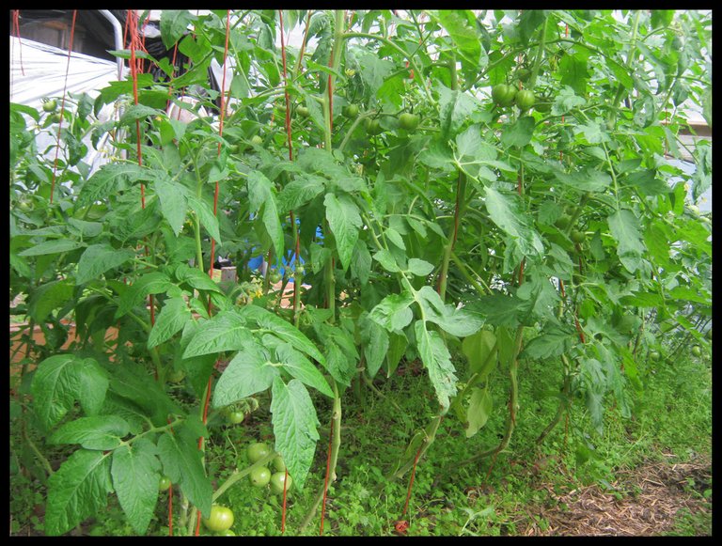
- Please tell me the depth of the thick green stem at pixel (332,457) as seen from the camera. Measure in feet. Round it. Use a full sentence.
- From the viewpoint of this photo, the thick green stem at pixel (332,457) is 6 feet away.
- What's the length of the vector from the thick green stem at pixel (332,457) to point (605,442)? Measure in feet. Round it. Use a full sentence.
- The distance of the thick green stem at pixel (332,457) from point (605,442) is about 3 feet.
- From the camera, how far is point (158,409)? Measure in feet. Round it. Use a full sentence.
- Point (158,409) has a depth from the camera of 5 feet.
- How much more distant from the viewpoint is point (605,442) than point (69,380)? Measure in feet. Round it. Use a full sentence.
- Compared with point (69,380), point (605,442) is farther from the lens by 3 feet.
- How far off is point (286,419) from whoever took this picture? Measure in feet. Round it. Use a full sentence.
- Measured from the camera, point (286,419) is 4 feet away.
